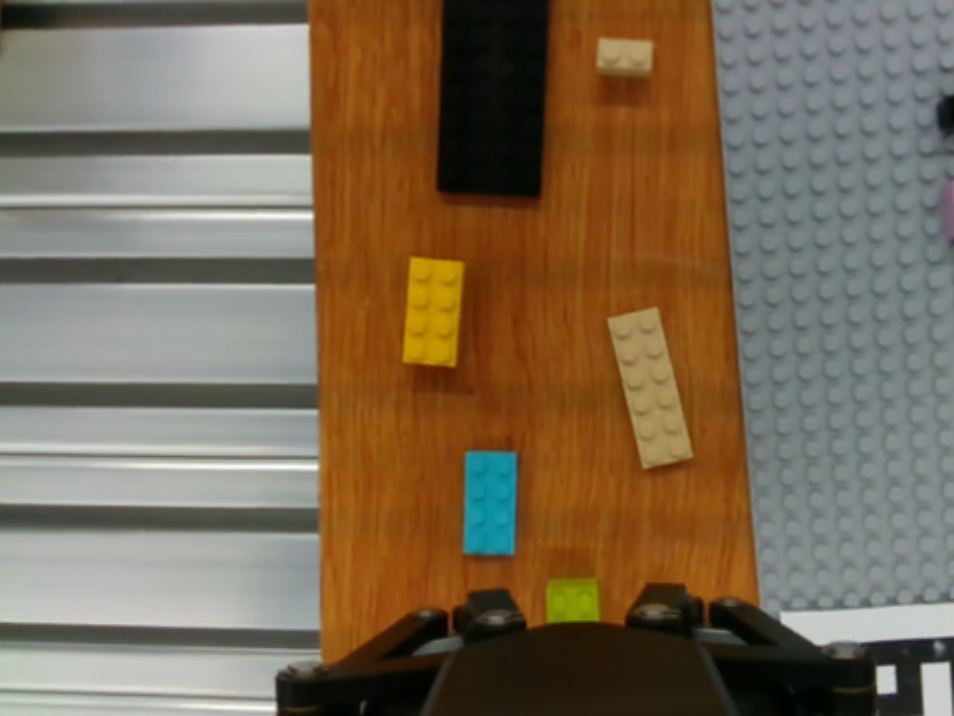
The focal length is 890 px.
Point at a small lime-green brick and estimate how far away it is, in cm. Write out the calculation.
Location: (571, 593)
Edge pixels: (547, 600), (597, 600)
Size in pixels = 597 - 547 = 50 px
True size ≈ 1.5 cm
Distance = focal length * true size / size in pixels = 890 * 1.5 / 50 = 26.7 cm
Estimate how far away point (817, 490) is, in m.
0.280
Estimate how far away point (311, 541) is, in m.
0.292
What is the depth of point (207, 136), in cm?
28.3
